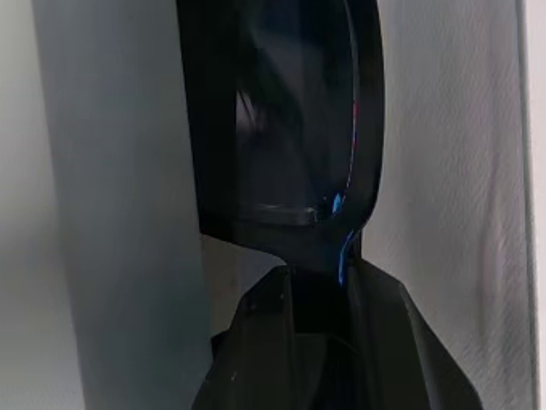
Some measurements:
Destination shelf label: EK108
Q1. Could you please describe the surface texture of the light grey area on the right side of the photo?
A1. It has a fine, slightly wrinkled or grainy texture.

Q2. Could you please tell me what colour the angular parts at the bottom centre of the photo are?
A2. The angular parts at the bottom centre are black.

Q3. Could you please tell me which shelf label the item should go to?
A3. Shelf label EK108

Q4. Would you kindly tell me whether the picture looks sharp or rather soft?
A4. The picture looks rather soft, with little fine detail in its dark areas.

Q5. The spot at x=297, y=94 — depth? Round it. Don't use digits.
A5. thirteen centimetres

